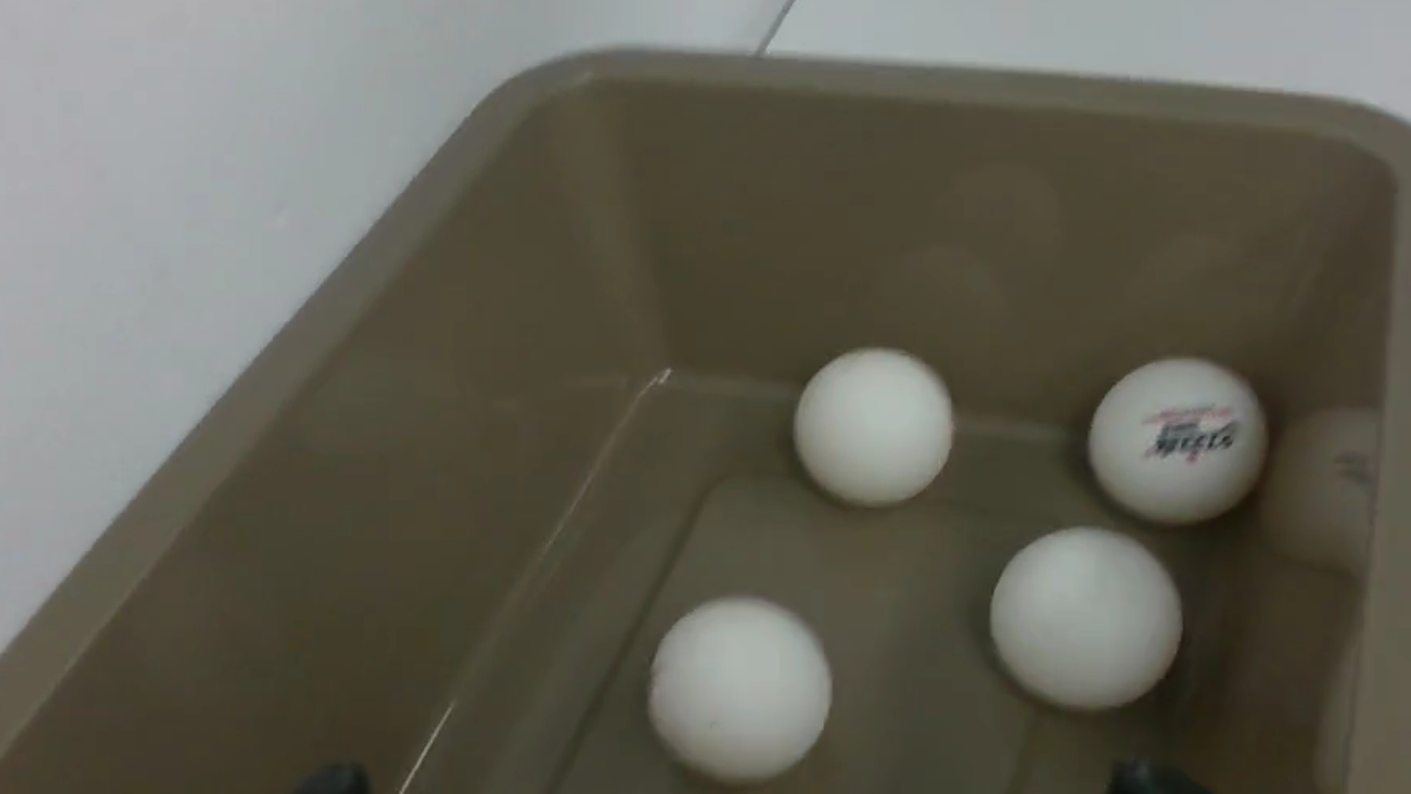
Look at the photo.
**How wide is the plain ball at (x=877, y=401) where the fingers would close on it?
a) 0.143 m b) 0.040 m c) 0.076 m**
b

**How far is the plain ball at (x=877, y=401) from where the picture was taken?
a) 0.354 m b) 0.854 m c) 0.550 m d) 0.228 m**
a

